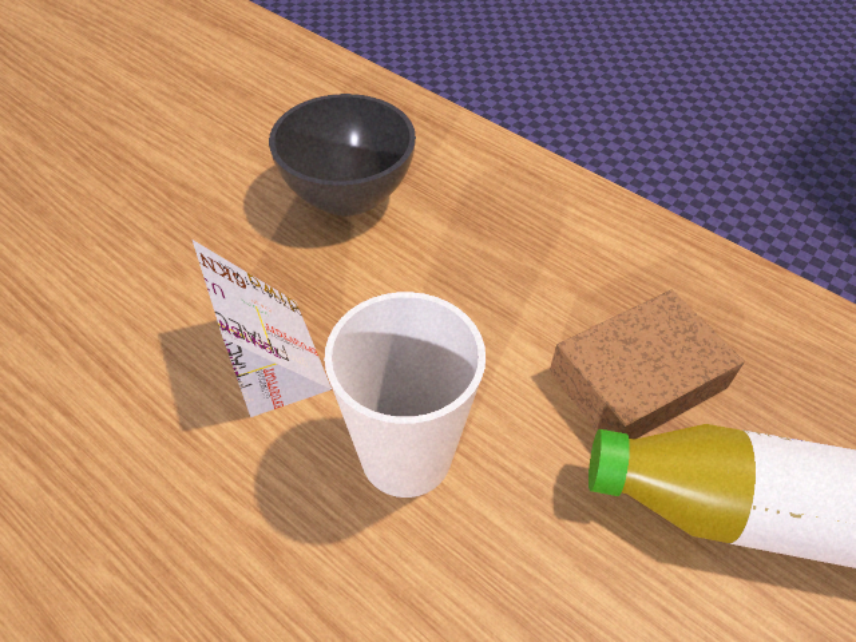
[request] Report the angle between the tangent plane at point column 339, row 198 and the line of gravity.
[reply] approx. 16 degrees
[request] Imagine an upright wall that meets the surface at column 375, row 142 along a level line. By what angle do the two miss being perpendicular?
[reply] approx. 60 degrees
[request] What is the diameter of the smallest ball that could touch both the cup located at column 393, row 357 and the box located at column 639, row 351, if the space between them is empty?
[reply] approx. 6.9 cm
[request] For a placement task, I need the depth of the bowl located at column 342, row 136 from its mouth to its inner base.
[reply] approx. 4.8 cm
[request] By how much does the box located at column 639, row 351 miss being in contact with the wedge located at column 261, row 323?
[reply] approx. 12.3 cm
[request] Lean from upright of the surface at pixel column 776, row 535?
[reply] approx. 17 degrees
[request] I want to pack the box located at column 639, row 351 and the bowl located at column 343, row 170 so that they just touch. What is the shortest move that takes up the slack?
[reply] approx. 14.7 cm
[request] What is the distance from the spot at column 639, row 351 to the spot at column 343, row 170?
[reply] approx. 24.5 cm
